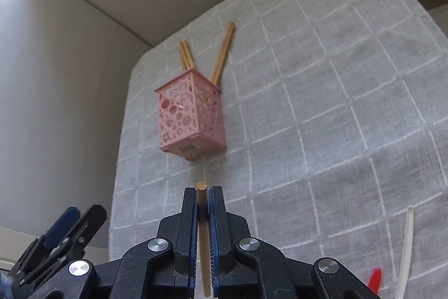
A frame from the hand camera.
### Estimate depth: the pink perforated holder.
12.1 in

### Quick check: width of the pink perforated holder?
3.4 in

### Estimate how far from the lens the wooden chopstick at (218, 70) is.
15.6 in

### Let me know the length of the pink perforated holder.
4.8 in

